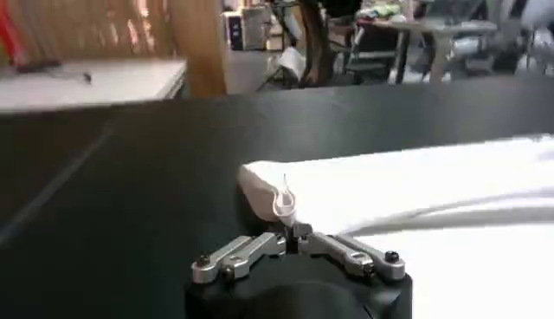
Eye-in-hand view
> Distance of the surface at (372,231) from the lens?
0.238m
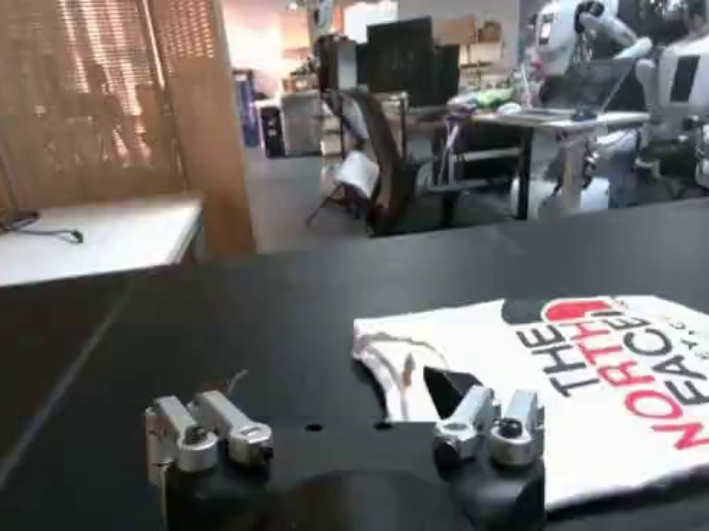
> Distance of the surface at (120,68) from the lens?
1.299m
